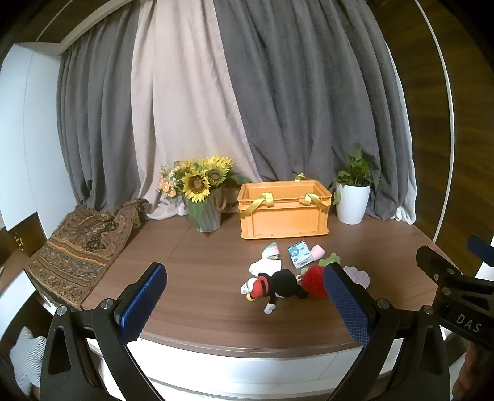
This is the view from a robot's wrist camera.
If the gripper were lined up over the red fluffy toy but meant to reach the sunflower vase, which way should it shift in the image, left or right?
a) right
b) left

b

If the aim is to nudge the sunflower vase so it ends up nearer the red fluffy toy, should the gripper contact the sunflower vase on its right or left side from the camera's perspective?
a) left
b) right

a

Viewing this photo on a small screen that starts at the top and scrolls down, which of the sunflower vase or the red fluffy toy comes into view last?
a) the sunflower vase
b) the red fluffy toy

b

